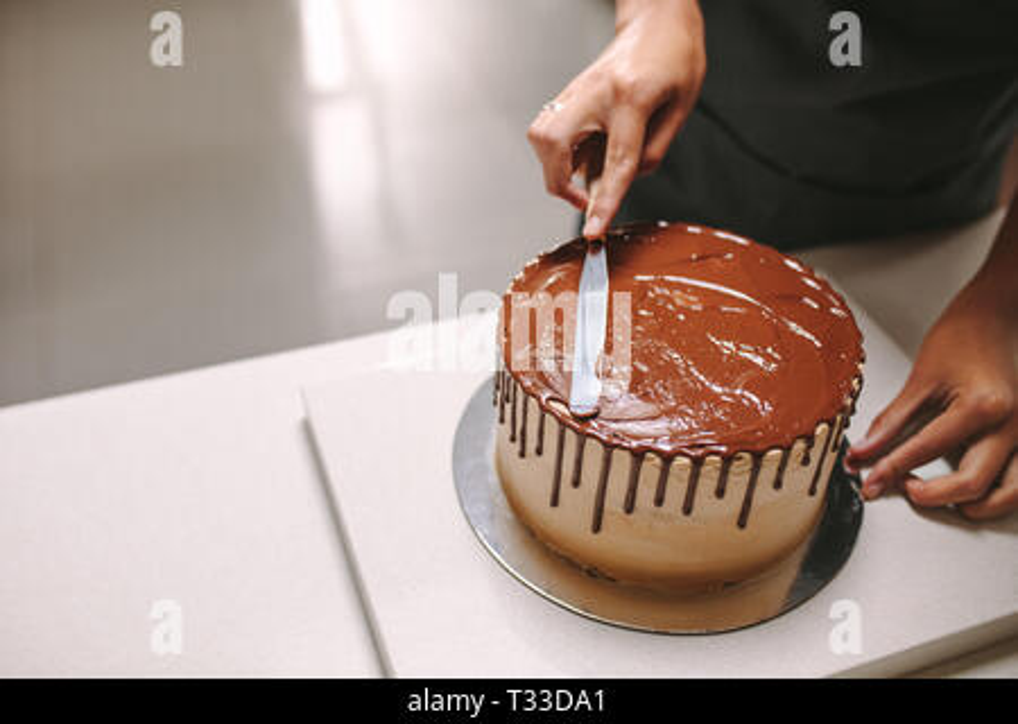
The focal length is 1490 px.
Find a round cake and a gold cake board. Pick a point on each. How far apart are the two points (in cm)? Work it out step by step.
Round cake: pixel (675, 406), depth: about 81.6 cm
Gold cake board: pixel (634, 598), depth: about 85.3 cm
Difference across the image: about 11.3 cm
Depth difference = 85.3 - 81.6 = 3.7 cm
Distance = sqrt(difference across the image^2 + depth difference^2) = sqrt(11.3^2 + 3.7^2) = 11.9 cm
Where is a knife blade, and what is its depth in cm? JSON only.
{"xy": [589, 329], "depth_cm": 85.0}
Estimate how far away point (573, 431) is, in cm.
80.6
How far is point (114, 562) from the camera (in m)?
0.879
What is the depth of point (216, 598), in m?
0.865
